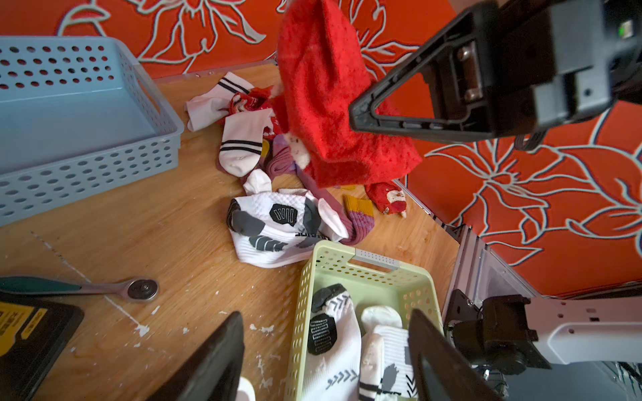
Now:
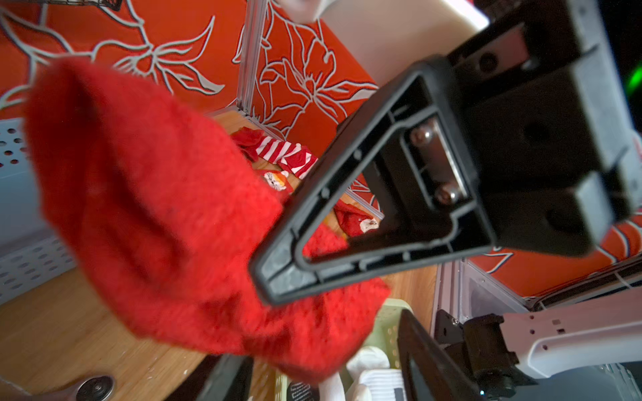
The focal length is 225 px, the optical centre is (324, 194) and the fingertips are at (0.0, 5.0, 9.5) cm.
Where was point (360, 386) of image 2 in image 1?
[374, 335]
